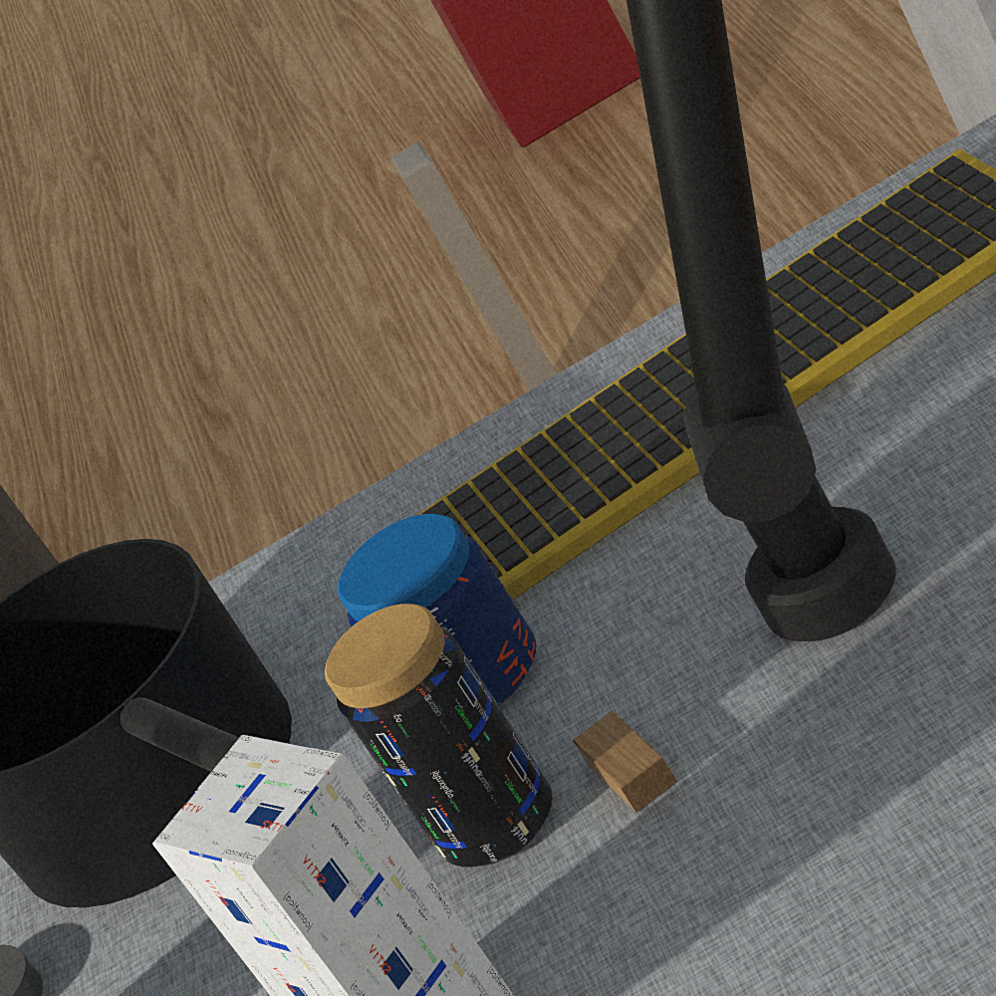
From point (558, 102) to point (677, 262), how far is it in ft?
7.850

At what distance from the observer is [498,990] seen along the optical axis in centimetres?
135.0

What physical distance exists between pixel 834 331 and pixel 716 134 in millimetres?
371

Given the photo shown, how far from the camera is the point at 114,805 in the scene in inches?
61.44

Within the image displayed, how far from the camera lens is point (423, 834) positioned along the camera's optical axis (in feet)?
4.965

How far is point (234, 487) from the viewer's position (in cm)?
340.4

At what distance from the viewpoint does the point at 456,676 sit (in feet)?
4.628

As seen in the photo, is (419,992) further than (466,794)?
No

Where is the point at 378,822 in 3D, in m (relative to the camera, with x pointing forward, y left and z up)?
(1.287, 0.056, -0.153)

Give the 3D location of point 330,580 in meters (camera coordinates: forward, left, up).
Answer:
(1.765, 0.108, -0.053)

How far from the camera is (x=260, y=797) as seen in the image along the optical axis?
127.3 centimetres

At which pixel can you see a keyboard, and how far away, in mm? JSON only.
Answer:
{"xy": [816, 348], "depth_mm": 1670}

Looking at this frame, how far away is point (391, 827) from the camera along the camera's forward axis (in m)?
1.293

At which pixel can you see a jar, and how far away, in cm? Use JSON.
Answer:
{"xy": [438, 735], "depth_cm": 140.9}

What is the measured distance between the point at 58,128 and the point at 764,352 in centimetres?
343.7

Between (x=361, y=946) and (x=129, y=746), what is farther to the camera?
(x=129, y=746)

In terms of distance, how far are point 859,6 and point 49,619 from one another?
2.156 m

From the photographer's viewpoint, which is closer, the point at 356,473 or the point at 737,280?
the point at 737,280

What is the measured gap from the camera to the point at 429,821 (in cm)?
144.7
